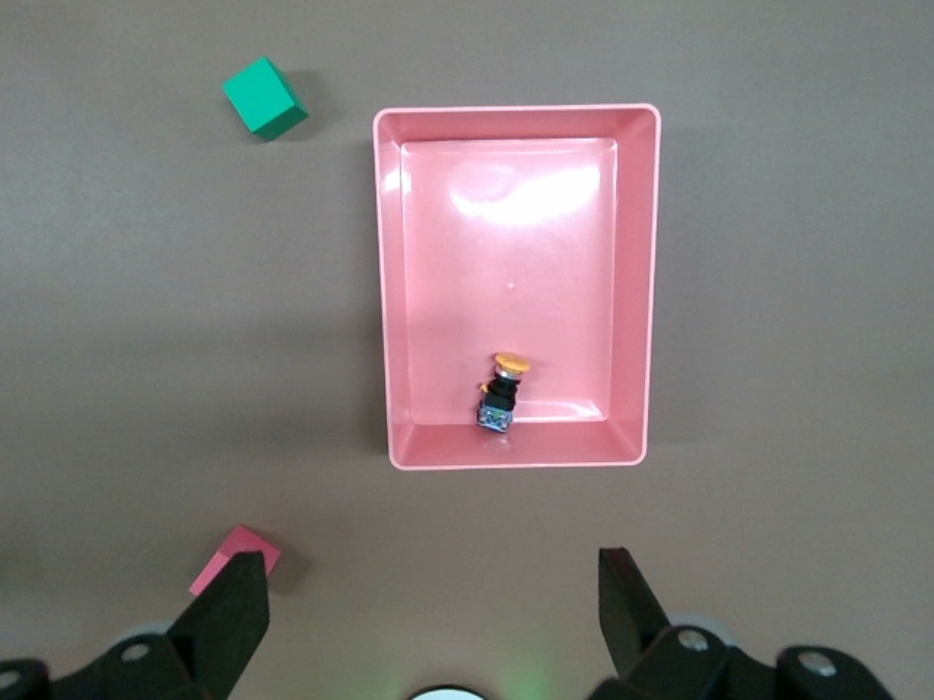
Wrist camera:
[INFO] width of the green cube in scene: 52 millimetres.
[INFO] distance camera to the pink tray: 579 millimetres.
